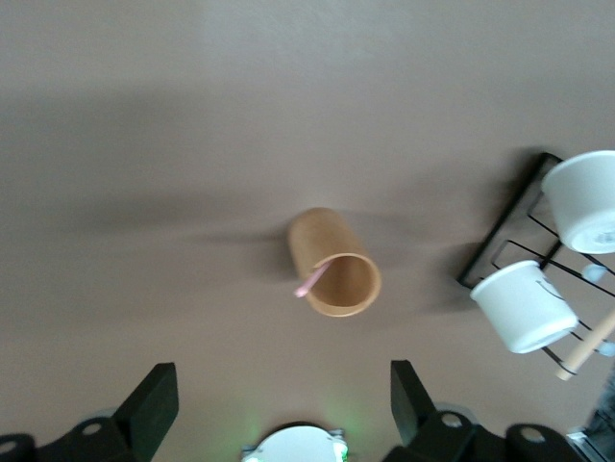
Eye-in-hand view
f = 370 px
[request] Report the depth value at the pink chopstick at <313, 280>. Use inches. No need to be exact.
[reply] 15 in
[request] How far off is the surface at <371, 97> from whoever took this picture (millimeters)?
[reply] 432 mm
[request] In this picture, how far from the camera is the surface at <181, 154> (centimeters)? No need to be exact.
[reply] 42 cm
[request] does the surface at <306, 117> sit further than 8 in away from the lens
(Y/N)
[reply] Y
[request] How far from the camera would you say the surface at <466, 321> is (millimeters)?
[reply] 622 mm
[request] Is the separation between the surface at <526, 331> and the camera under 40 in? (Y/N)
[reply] Y
